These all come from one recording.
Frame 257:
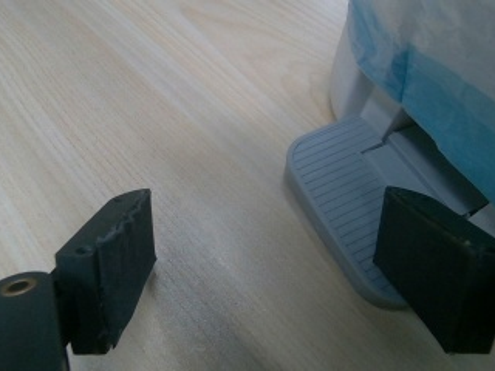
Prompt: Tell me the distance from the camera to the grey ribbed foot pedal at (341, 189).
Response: 4.7 inches

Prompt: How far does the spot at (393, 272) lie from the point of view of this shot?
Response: 3.4 inches

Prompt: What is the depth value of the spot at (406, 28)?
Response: 3.4 inches

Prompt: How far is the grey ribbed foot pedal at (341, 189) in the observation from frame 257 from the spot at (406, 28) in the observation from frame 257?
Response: 2.1 inches

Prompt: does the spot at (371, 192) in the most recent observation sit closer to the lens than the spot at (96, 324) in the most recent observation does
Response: no

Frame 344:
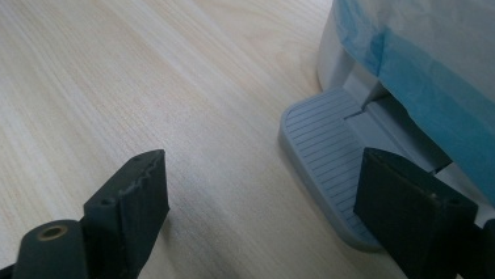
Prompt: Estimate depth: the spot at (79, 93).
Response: 5.3 inches

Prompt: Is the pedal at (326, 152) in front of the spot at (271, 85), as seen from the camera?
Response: yes

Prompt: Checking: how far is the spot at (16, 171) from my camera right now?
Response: 4.3 inches

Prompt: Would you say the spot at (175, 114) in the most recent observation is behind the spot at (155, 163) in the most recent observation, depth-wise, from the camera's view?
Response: yes

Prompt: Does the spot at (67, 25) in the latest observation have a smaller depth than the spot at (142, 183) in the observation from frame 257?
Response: no

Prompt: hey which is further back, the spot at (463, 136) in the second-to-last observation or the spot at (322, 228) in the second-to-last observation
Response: the spot at (322, 228) in the second-to-last observation

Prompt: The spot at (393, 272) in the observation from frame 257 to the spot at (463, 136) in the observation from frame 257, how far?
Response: 1.6 inches

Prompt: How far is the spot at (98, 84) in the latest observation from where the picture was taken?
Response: 5.5 inches

